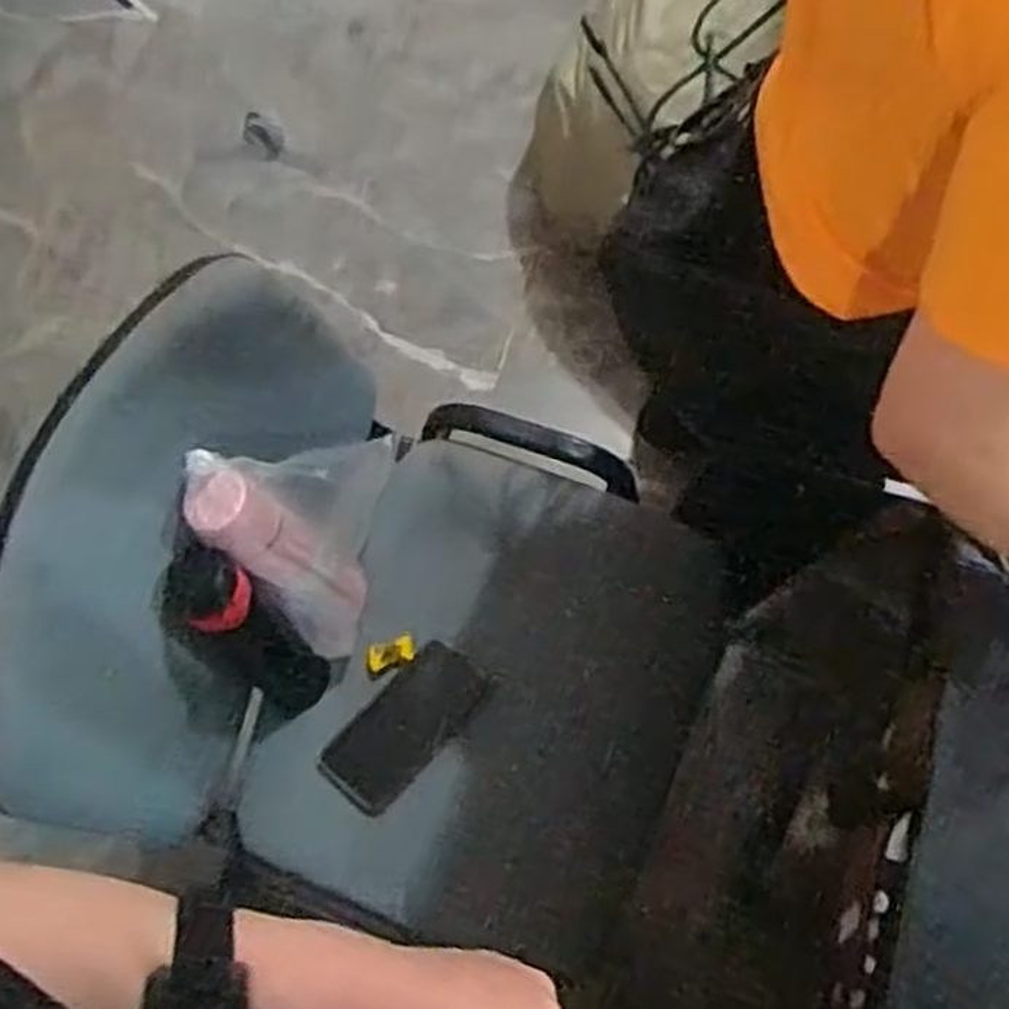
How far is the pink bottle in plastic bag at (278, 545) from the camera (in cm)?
95.7
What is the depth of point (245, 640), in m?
0.904
